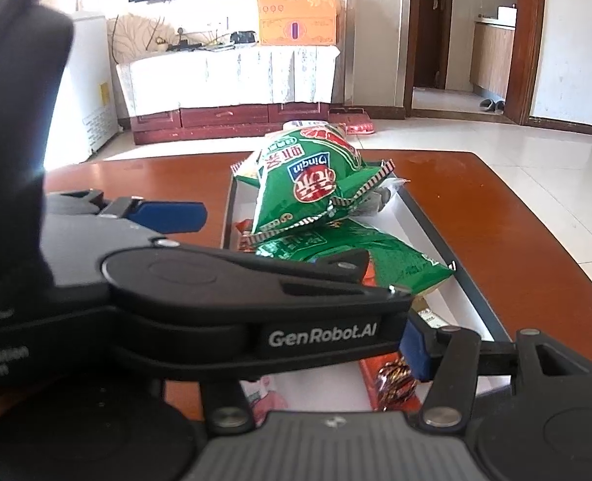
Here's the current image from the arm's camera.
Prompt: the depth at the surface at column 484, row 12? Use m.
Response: 2.82

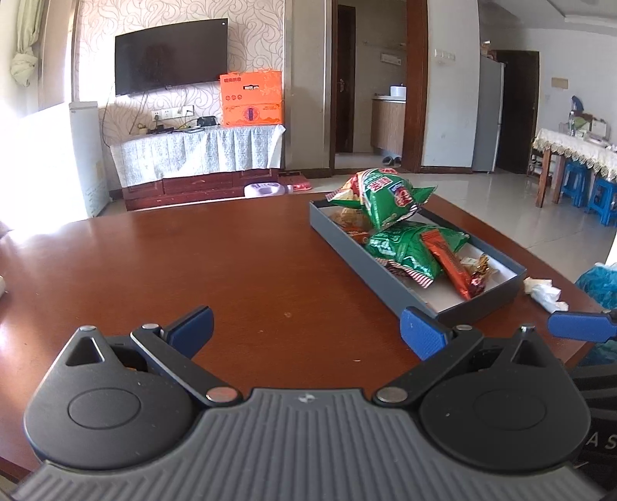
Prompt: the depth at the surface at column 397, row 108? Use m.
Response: 3.11

